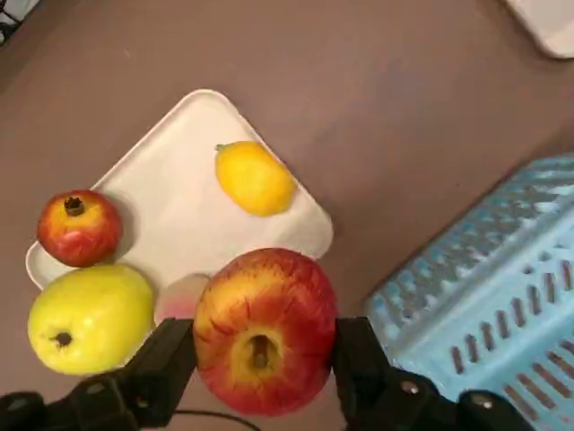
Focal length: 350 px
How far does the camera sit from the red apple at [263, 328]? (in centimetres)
12.0 cm.
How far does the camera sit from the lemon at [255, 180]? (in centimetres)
32.1 cm.
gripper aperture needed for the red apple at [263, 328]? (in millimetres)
51 mm.
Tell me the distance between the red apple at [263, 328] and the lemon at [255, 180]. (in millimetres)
215 mm.
